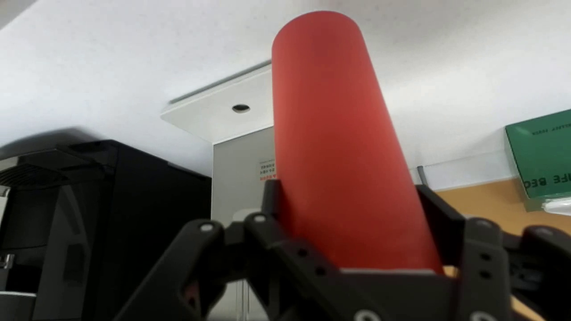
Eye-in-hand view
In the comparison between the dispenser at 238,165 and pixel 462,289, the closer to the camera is pixel 462,289.
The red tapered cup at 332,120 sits 6.1 in from the camera.
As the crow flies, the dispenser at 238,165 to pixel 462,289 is 14.7 in.
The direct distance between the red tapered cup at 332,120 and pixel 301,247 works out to 3.0 in.
